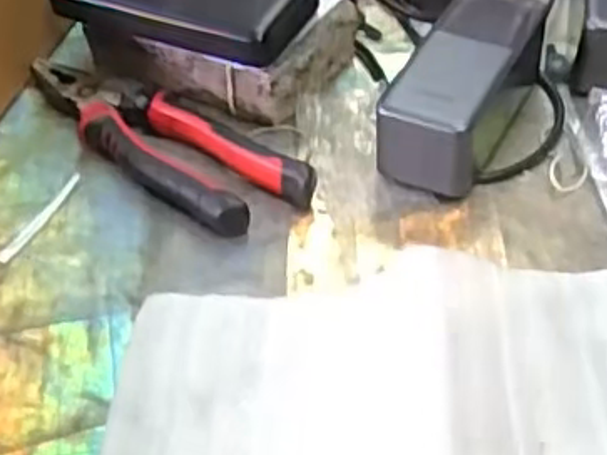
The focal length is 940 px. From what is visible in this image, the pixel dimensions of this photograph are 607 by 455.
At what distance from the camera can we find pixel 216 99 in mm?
576

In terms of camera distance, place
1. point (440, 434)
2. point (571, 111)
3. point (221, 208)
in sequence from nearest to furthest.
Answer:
point (440, 434), point (221, 208), point (571, 111)

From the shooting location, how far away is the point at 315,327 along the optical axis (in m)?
0.437

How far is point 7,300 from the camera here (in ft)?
1.577

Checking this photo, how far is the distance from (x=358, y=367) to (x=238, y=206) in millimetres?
122

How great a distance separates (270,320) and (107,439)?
0.092m

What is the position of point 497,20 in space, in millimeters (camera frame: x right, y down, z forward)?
(110, -117, 536)

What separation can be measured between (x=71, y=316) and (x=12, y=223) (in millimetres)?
81

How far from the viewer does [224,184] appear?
51.7 centimetres

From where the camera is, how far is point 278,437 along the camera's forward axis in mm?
410

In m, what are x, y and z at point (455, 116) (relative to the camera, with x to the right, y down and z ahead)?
(0.078, -0.057, 0.482)

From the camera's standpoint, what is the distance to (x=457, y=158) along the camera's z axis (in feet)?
1.608

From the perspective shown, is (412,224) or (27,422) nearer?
(27,422)

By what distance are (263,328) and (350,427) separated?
0.067 m

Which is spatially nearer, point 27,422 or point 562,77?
point 27,422

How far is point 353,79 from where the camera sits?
592mm

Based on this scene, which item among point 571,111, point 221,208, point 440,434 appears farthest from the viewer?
point 571,111

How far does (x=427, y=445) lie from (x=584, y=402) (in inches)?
3.06

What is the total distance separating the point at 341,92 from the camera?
579 mm

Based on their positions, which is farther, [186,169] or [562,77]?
[562,77]

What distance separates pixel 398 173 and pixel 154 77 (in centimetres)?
17.5

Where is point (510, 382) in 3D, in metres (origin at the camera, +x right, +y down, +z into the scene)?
(0.092, 0.069, 0.416)

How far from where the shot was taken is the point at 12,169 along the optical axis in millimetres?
548
